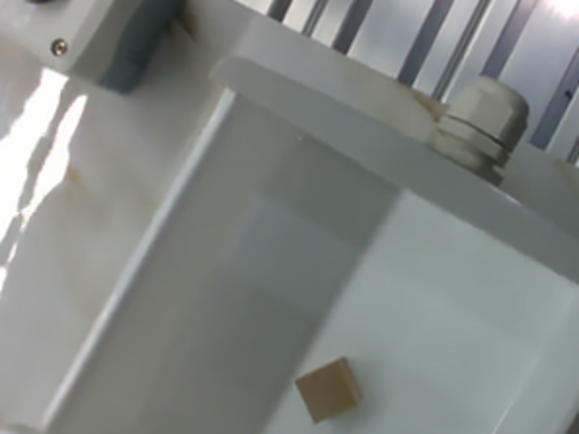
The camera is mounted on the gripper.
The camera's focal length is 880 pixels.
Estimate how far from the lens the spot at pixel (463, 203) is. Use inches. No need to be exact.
11 in
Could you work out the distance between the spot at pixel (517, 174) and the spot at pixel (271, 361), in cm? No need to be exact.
18 cm
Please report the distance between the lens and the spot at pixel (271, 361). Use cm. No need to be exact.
38 cm
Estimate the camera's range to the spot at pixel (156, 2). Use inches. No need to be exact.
19 in
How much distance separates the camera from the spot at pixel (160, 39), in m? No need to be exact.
0.50 m
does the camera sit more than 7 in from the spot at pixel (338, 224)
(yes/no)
yes
